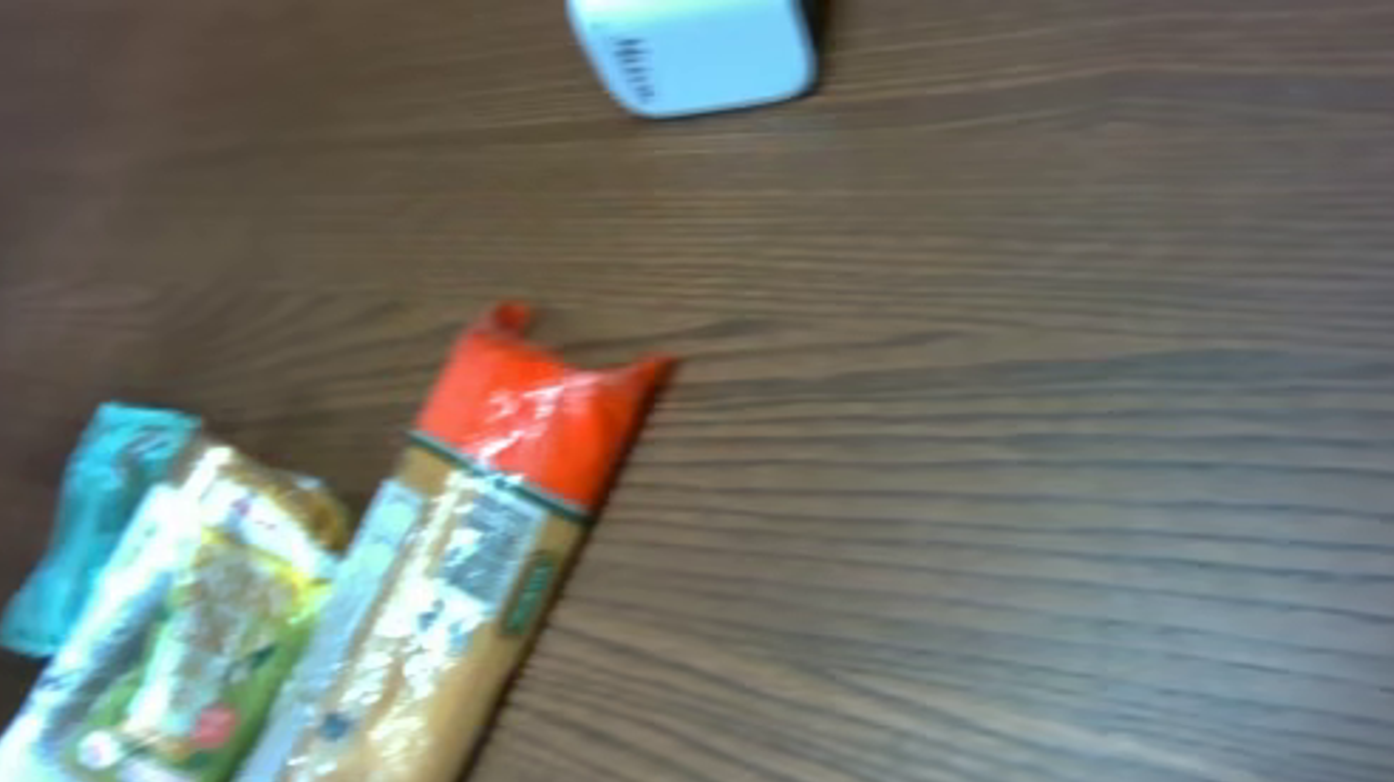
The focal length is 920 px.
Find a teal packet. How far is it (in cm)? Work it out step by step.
Position in the image: (131, 440)
Endpoints: (3, 647), (155, 408)
Span in pixels = √((155 - 3)² + (647 - 408)²) = 283 px
Physical span ≈ 13.2 cm
Distance from the camera = focal length × physical span / span in pixels = 920 × 13.2 / 283 = 42.9 cm
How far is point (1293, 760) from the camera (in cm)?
23.9
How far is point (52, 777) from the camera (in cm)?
36.4
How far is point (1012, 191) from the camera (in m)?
0.32
